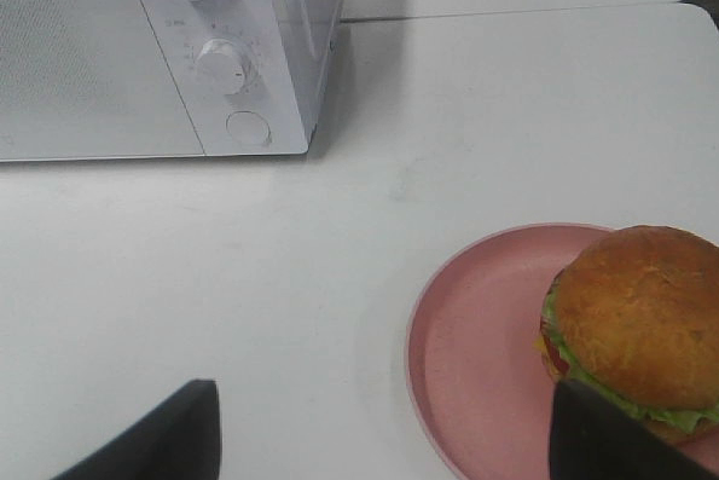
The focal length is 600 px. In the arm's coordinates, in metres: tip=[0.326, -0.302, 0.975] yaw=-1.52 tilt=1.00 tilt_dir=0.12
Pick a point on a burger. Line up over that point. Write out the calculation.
Burger: pixel (659, 317)
Where the gripper would land: below the image
Offset right in the image ≈ 0.122 m
Offset up in the image ≈ 0.106 m
Image right, in the arm's axes = (cos(yaw), sin(yaw)) = (cos(-1.52), sin(-1.52)) = (0.051, -0.999)
Image up, in the arm's axes = (-sin(yaw), cos(yaw)) = (0.999, 0.051)
Move = offset right * image right + offset up * image up = 0.122 * (0.051, -0.999) + 0.106 * (0.999, 0.051) = (0.112, -0.116) m
New position = tip + move = (0.326, -0.302) + (0.112, -0.116) = (0.438, -0.418) m
Length of the move = sqrt(0.112^2 + (-0.116)^2) = 0.161 m
Lined up to begin with (within 0.02 m)? 0.161 >= 0.02, so no
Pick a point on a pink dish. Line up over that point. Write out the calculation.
Pink dish: pixel (471, 362)
Where the gripper would land: below the image
Offset right in the image ≈ 0.038 m
Offset up in the image ≈ 0.131 m
Image right, in the arm's axes = (cos(yaw), sin(yaw)) = (cos(-1.52), sin(-1.52)) = (0.051, -0.999)
Image up, in the arm's axes = (-sin(yaw), cos(yaw)) = (0.999, 0.051)
Move = offset right * image right + offset up * image up = 0.038 * (0.051, -0.999) + 0.131 * (0.999, 0.051) = (0.133, -0.031) m
New position = tip + move = (0.326, -0.302) + (0.133, -0.031) = (0.459, -0.333) m
Length of the move = sqrt(0.133^2 + (-0.031)^2) = 0.137 m
Lined up to begin with (within 0.02 m)? 0.137 >= 0.02, so no
